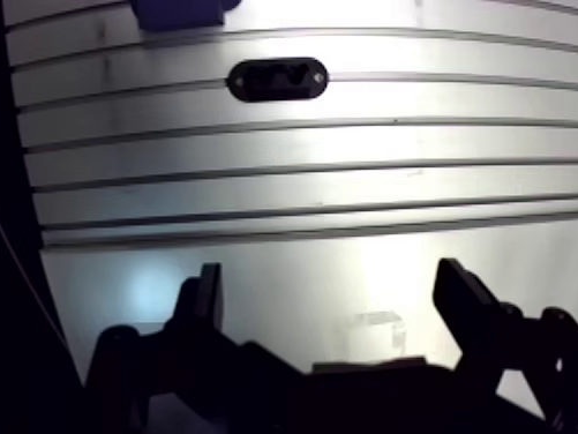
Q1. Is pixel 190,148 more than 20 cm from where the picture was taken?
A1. Yes

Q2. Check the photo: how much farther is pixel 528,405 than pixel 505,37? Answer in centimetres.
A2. 18.9 cm

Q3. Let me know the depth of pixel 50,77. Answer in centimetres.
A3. 42.8 cm

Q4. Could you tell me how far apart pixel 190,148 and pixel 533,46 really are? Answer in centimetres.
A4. 43.1 cm

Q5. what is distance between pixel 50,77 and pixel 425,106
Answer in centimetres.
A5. 42.5 cm

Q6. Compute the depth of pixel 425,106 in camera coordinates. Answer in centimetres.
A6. 47.4 cm

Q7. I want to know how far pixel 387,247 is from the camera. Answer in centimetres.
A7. 52.1 cm

